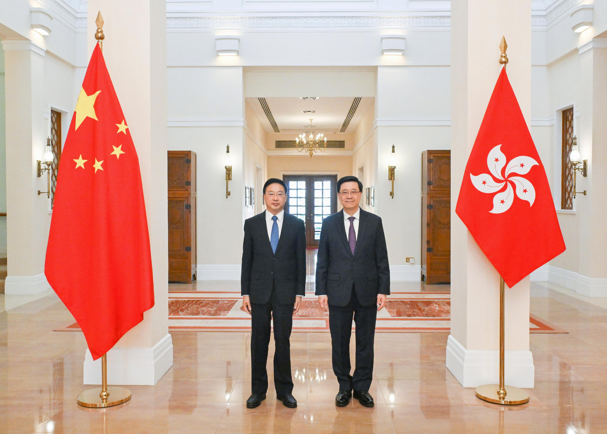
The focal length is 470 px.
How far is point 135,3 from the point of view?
153 inches

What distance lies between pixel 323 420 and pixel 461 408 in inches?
40.9

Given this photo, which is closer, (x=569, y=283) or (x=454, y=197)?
(x=454, y=197)

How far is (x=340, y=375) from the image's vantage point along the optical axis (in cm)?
356

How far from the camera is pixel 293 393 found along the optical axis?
148 inches

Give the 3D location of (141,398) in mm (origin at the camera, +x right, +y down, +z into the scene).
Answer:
(-1243, 1391, 3644)

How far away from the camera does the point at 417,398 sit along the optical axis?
3689 millimetres

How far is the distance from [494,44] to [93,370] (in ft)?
13.9

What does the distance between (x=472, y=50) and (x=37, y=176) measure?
7094mm

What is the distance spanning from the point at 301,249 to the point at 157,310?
1.46 metres

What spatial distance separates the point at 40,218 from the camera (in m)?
8.01

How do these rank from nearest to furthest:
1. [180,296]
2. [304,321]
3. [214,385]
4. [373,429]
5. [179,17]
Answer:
[373,429] < [214,385] < [304,321] < [180,296] < [179,17]

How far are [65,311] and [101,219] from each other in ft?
12.6

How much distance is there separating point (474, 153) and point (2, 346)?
5.01m

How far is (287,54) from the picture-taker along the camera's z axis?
9287mm

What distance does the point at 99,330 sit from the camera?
136 inches

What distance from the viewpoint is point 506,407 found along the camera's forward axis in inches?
138

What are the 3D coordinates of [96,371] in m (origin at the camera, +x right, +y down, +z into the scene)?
(-1.71, 1.27, 3.91)

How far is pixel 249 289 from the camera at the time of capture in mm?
3511

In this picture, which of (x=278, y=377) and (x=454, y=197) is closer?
(x=278, y=377)

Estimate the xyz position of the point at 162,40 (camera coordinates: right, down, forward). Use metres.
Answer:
(-1.27, -1.60, 4.26)

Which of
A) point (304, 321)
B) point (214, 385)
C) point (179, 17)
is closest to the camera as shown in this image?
point (214, 385)
